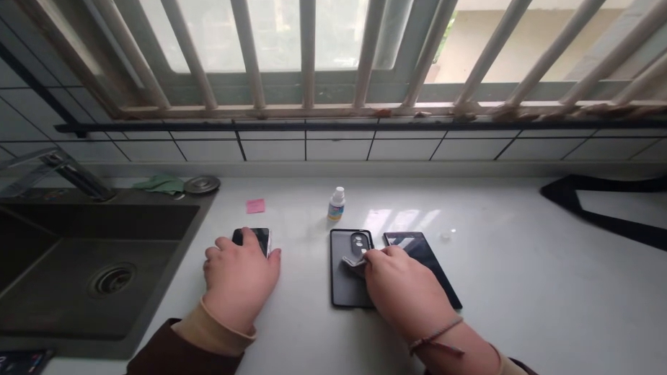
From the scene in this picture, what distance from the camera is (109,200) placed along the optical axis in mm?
487

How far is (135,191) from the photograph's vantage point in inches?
19.96

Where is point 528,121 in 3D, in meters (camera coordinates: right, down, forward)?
(0.386, -0.178, 0.529)

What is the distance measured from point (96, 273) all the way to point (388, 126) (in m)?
0.866

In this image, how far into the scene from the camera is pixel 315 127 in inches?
19.22

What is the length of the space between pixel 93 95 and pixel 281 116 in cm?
36.4

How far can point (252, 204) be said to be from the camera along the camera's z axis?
0.508m

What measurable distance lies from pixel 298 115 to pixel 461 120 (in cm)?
32.7

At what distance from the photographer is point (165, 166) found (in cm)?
53.9

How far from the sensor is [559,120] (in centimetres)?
53.2

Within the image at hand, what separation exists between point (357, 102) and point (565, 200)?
0.539 meters

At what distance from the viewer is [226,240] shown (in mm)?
353

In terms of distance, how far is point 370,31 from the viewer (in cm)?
37.0

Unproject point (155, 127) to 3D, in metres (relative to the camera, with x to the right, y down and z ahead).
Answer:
(-0.389, -0.177, 0.452)

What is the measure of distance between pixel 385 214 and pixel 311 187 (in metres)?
0.187

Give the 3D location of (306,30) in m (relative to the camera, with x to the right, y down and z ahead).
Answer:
(-0.043, -0.329, 0.357)

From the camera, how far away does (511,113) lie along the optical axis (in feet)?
1.645

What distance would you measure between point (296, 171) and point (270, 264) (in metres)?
0.310
